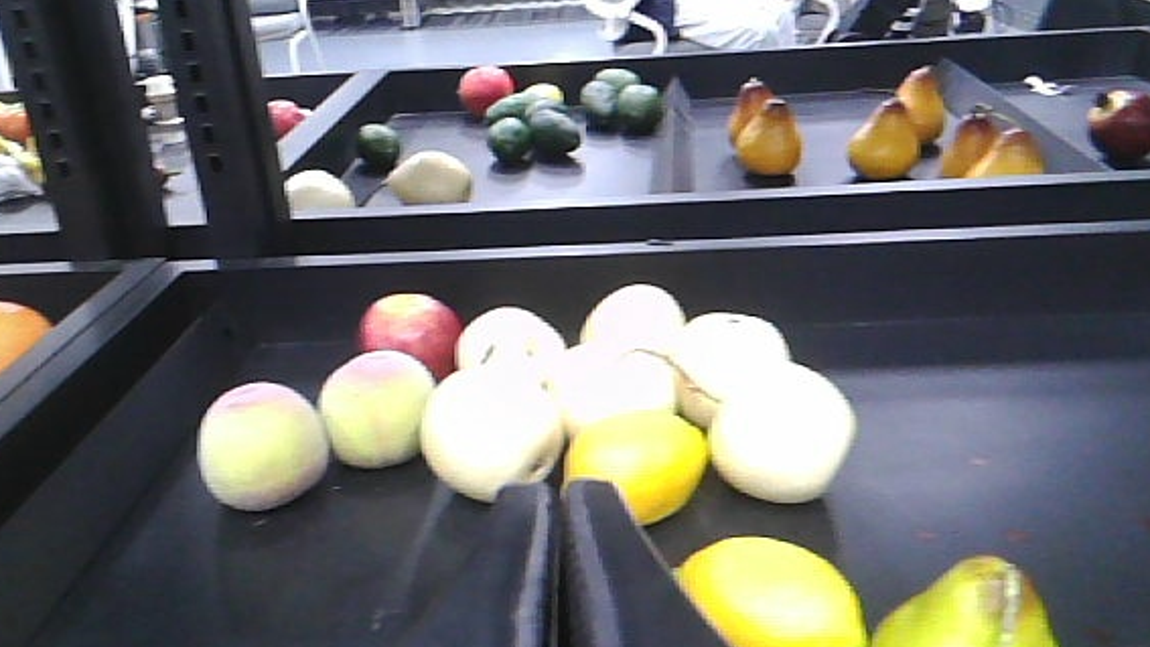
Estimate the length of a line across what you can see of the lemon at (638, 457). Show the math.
Physical size ≈ 7.3 cm
Opposite edges: (584, 426), (695, 490)
Size in pixels = √((695 - 584)² + (490 - 426)²) = 128 px
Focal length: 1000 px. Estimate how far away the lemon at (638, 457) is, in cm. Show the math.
Depth = focal length · physical size / size in pixels = 1000 · 7.3 / 128 = 57.0 cm
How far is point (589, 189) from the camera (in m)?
1.18
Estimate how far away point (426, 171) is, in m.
1.06
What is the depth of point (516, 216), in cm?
90.5
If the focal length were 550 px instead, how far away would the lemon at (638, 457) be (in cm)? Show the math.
Depth = focal length · physical size / size in pixels = 550 · 7.3 / 128 = 31.4 cm
